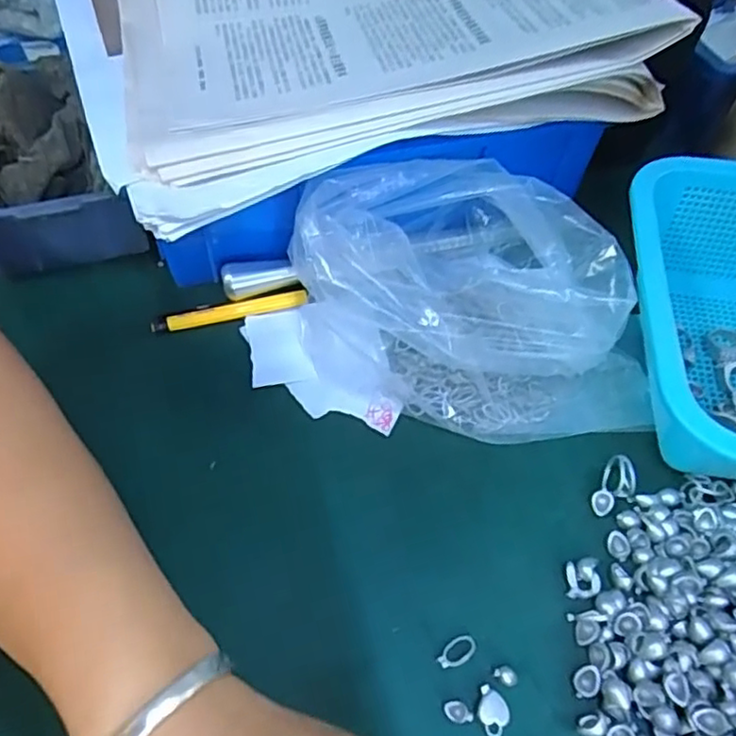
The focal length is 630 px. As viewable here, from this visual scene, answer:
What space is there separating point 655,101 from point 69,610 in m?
0.36

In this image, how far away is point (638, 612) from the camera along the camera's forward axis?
284mm

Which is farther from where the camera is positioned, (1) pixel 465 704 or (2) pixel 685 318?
(2) pixel 685 318

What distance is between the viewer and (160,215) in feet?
0.94

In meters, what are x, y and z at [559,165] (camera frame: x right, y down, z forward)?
(0.116, -0.123, 0.385)

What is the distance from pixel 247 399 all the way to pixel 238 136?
13.4cm

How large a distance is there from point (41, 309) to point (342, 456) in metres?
0.20

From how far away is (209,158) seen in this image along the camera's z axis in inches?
11.61

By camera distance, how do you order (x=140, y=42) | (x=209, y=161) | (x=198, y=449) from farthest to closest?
(x=140, y=42) > (x=198, y=449) > (x=209, y=161)

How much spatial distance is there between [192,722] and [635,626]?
19.4cm

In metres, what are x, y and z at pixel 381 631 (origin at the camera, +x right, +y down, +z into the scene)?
(0.006, 0.117, 0.282)

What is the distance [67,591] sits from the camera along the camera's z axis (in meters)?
0.21

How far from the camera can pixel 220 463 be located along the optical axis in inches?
12.74

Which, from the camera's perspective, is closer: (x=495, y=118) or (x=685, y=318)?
(x=495, y=118)

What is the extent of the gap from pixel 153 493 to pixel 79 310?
0.13 m

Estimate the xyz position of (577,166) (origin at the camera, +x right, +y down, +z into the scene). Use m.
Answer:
(0.130, -0.125, 0.394)

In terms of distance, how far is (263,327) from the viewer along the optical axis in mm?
374

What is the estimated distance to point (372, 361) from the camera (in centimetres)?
34.9

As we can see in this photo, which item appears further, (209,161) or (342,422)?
(342,422)

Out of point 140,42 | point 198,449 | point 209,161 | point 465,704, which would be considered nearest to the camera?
point 465,704

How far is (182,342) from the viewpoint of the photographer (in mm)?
367

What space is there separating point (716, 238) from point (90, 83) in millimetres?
372

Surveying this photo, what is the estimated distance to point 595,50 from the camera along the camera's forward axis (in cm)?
30.9
